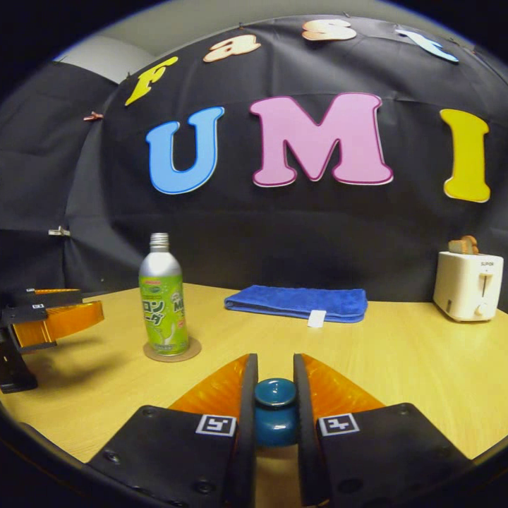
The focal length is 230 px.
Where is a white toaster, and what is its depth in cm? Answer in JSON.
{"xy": [468, 272], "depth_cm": 35.2}
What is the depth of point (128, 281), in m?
0.810
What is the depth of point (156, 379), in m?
0.227
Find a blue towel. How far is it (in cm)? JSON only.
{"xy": [293, 302], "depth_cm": 58.6}
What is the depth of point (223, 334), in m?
0.413
